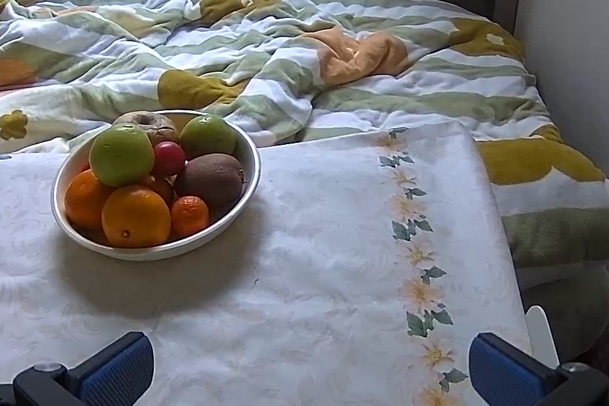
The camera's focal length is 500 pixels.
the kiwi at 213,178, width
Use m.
0.054

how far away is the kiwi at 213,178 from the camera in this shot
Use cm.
41.7

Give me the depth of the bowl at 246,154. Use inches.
18.0

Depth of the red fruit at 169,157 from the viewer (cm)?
40.8

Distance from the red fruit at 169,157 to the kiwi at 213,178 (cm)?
4.2

